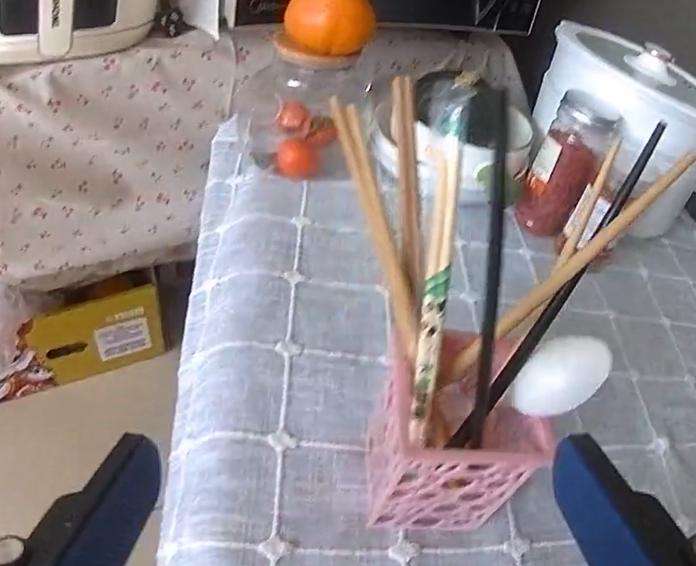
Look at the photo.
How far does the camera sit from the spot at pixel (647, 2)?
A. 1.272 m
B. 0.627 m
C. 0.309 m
B
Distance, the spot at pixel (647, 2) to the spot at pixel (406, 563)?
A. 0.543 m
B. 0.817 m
B
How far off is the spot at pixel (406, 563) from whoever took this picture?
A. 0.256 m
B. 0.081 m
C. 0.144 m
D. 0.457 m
A
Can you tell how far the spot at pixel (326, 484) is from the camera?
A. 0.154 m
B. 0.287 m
B
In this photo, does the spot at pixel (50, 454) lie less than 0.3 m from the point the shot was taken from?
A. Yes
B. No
B
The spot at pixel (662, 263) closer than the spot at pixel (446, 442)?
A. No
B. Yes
A
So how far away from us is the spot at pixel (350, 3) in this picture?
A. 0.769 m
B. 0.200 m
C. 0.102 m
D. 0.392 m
D
